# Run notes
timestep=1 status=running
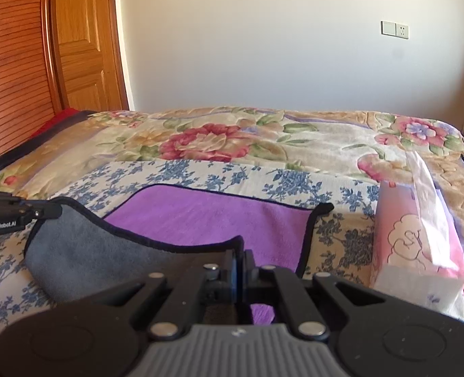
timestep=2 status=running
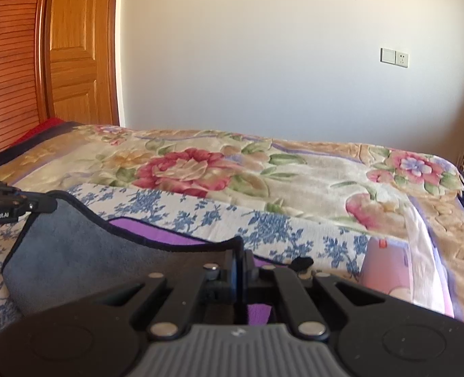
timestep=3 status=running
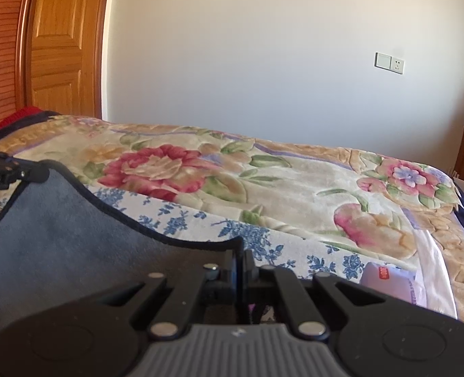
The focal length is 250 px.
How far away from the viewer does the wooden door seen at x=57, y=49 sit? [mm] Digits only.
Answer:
1167
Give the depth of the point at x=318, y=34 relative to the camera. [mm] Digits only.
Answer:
1159
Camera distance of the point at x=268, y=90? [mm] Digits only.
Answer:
1389
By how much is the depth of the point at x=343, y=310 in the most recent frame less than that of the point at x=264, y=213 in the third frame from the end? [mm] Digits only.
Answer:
271
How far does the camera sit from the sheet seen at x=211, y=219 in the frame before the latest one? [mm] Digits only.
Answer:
388
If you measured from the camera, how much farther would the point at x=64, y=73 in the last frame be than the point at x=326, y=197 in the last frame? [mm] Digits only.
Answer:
835
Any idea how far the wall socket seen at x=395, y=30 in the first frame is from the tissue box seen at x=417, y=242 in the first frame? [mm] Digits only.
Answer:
1510
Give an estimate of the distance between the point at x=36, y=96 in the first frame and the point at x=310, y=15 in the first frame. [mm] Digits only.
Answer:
1485
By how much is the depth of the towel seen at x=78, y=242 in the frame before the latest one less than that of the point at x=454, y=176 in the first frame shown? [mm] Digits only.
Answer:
193
